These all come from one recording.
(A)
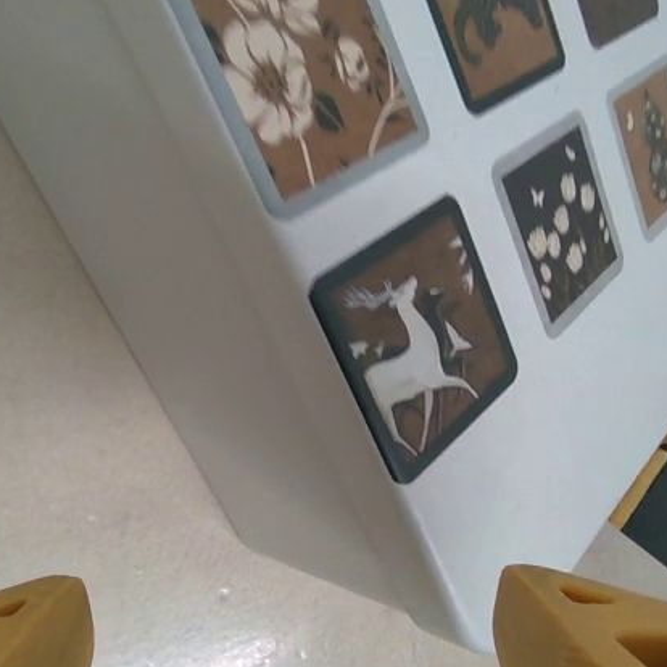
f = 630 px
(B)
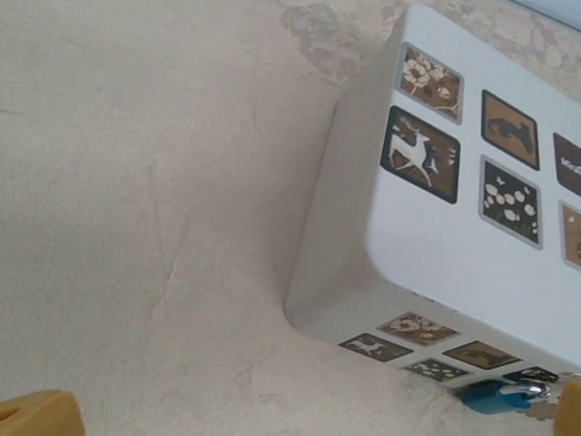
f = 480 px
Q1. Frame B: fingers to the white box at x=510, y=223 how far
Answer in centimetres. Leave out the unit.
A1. 15.8

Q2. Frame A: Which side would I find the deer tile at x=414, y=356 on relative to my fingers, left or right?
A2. right

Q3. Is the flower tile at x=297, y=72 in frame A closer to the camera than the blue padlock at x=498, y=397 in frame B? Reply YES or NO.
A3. YES

